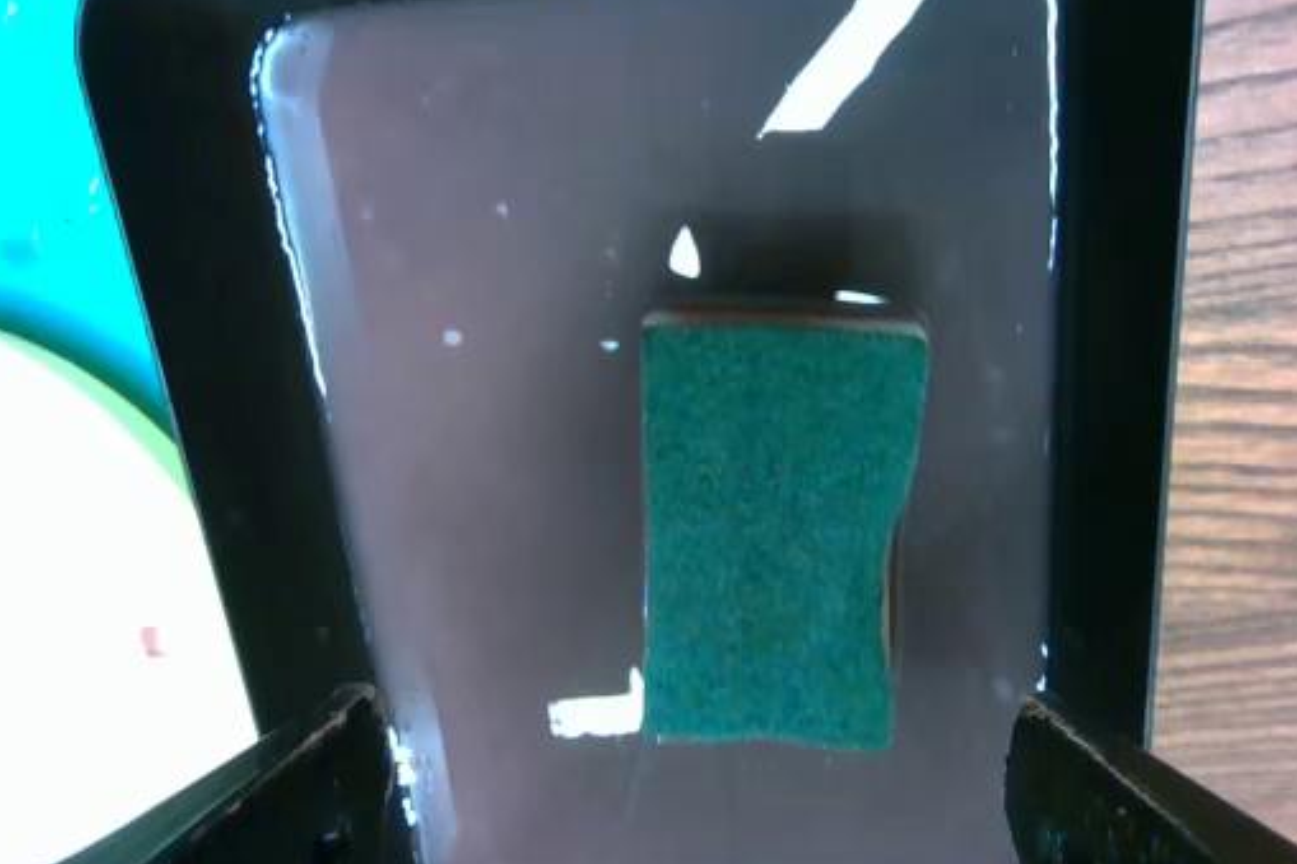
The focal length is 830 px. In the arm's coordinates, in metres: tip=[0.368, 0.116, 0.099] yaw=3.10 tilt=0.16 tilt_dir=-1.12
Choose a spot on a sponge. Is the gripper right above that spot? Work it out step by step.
Sponge: at (783, 393)
Going straight down, the gripper lands at: (723, 494)
Error right in the picture: about 0.011 m
Error up in the picture: about 0.021 m
Picture right, in the arm's axes = (cos(yaw), sin(yaw)) = (cos(3.10), sin(3.10)) = (-0.999, 0.042)
Picture up, in the arm's axes = (-sin(yaw), cos(yaw)) = (-0.042, -0.999)
Move = error right * picture right + error up * picture up = 0.011 * (-0.999, 0.042) + 0.021 * (-0.042, -0.999) = (-0.012, -0.021) m
New position = tip + move = (0.368, 0.116) + (-0.012, -0.021) = (0.356, 0.095) m
Length of the move = sqrt((-0.012)^2 + (-0.021)^2) = 0.024 m
Lined up (within 0.02 m)? 0.024 >= 0.02, so no
